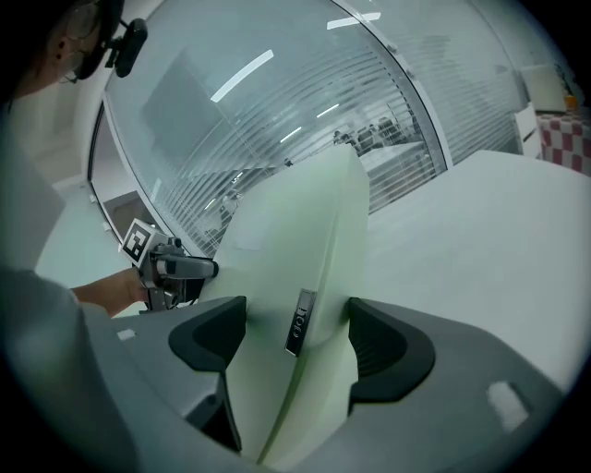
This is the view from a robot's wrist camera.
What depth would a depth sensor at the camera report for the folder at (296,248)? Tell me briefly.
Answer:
Somewhere near 0.094 m.
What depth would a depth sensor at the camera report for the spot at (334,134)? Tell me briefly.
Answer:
Somewhere near 0.330 m.
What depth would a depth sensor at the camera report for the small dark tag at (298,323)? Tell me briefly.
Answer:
Somewhere near 0.068 m.
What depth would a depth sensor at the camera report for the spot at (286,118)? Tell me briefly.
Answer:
Somewhere near 0.324 m.
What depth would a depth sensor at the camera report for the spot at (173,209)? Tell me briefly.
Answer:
Somewhere near 0.491 m.
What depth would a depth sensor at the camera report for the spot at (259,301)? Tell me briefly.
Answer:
Somewhere near 0.094 m.
